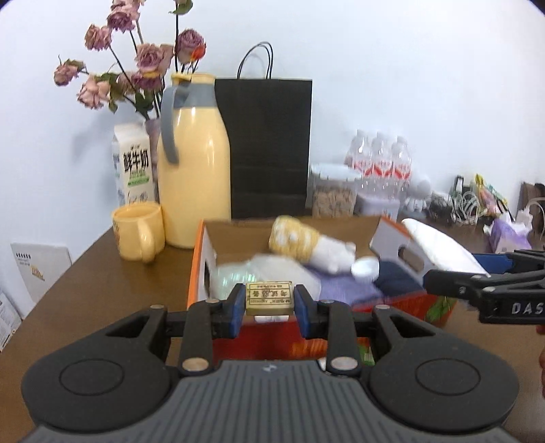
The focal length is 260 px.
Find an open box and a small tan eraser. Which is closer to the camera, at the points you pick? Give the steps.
Open box: at (200, 253), depth: about 30.4 cm
Small tan eraser: at (268, 298), depth: about 13.7 cm
Comparison: 13.7 < 30.4
Answer: small tan eraser
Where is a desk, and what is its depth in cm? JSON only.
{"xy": [102, 272], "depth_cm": 35.5}
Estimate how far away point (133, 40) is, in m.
0.48
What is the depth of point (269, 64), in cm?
52.9
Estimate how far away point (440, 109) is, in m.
0.60
